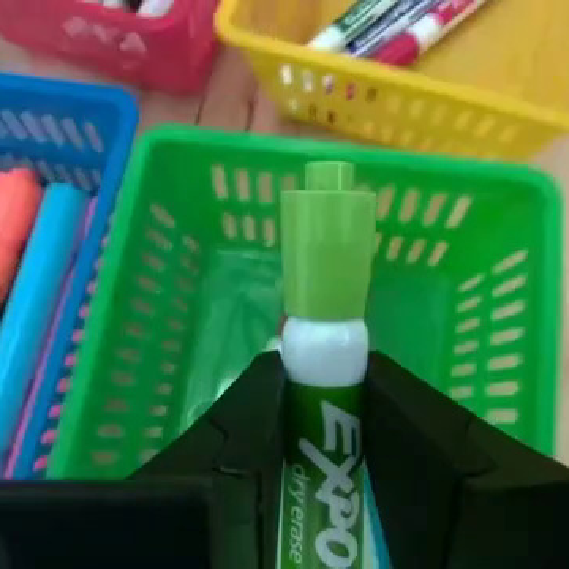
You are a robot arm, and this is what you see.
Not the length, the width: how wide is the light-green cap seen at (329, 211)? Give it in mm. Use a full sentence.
The light-green cap seen at (329, 211) measures 16 millimetres across.
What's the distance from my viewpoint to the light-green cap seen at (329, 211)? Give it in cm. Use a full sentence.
The distance between the lens and the light-green cap seen at (329, 211) is 8.6 centimetres.
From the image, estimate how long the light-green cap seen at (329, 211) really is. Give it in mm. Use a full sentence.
The overall length of the light-green cap seen at (329, 211) works out to 27 millimetres.
